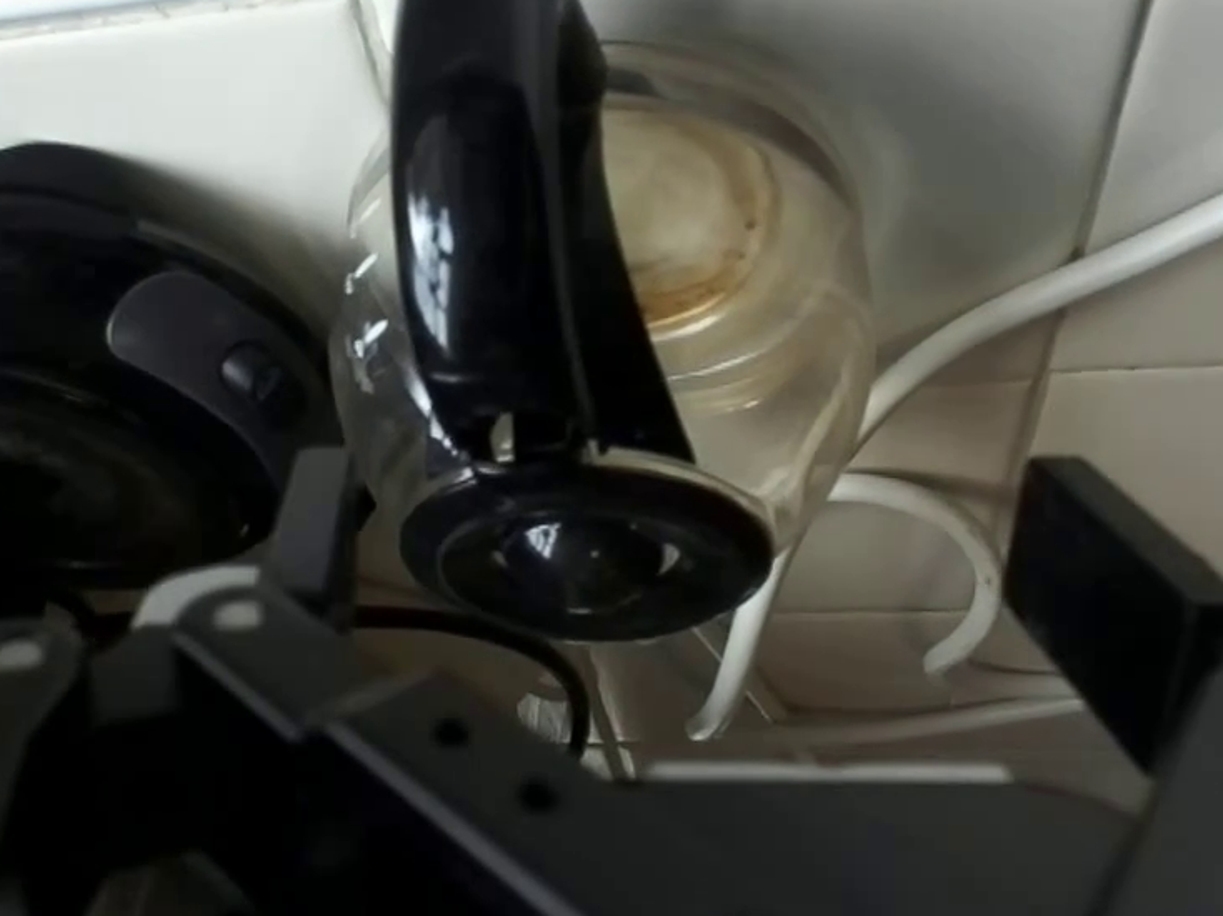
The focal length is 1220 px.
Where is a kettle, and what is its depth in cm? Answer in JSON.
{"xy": [600, 335], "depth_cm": 20.1}
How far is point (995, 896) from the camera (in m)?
0.08
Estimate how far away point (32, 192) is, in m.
0.29
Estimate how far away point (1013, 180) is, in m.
0.28
